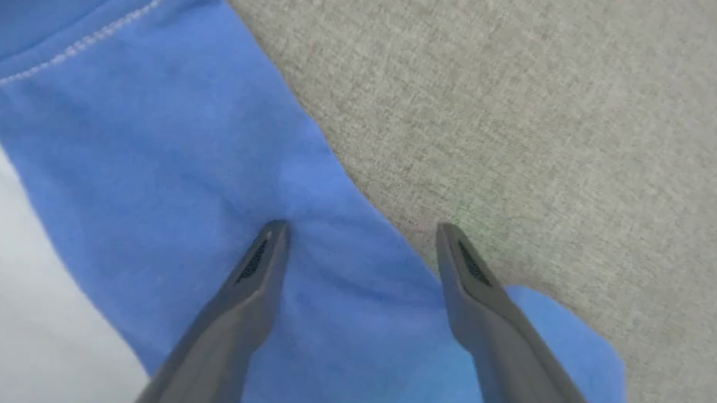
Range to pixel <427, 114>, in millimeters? 99 mm.
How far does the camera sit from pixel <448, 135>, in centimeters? Roughly 10.2 cm from the viewpoint.
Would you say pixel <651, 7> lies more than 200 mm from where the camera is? nope
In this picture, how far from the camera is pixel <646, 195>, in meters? Depth: 0.124 m.
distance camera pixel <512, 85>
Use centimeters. Roughly 10.5 cm.
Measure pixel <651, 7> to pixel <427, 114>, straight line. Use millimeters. About 89 mm.
